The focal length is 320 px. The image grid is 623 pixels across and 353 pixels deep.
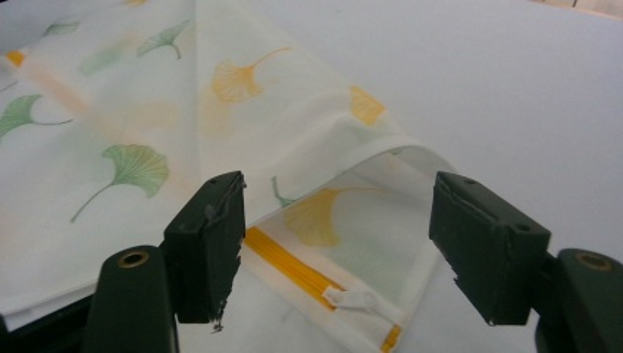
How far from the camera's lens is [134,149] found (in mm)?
212

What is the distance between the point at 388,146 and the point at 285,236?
72 mm

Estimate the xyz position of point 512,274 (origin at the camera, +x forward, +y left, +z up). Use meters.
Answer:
(0.069, -0.044, -0.021)

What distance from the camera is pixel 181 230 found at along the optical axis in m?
0.070

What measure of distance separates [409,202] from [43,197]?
21.9 centimetres

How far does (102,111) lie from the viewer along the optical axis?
0.239 m

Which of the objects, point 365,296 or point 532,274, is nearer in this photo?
point 532,274

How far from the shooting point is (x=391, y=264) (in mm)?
162

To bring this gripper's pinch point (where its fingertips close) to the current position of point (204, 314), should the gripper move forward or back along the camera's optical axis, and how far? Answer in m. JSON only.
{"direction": "back", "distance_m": 0.040}

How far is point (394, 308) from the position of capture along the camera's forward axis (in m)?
0.150

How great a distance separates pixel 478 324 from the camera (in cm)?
14.6

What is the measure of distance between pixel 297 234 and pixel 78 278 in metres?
0.113

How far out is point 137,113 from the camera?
233 mm

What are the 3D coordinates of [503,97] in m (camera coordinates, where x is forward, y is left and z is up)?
(0.244, -0.149, 0.061)

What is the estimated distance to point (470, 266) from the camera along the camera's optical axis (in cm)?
8.0

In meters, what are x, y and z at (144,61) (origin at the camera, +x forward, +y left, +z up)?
(0.274, 0.143, 0.100)

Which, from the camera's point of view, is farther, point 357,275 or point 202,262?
point 357,275

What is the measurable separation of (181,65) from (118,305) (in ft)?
0.810

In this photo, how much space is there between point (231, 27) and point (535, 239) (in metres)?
0.261

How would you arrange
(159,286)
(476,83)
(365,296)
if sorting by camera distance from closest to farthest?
(159,286) → (365,296) → (476,83)

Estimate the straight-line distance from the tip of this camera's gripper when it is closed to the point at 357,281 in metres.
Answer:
0.064

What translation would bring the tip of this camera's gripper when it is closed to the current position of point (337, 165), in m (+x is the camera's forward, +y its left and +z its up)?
(0.042, -0.004, 0.014)

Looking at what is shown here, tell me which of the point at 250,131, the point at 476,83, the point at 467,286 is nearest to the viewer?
the point at 467,286

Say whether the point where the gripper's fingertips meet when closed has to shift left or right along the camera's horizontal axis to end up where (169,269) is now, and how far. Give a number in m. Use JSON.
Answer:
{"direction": "left", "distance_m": 0.040}

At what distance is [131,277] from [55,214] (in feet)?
0.548

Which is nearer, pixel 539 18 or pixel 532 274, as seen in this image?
pixel 532 274

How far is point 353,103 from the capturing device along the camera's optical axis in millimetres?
192
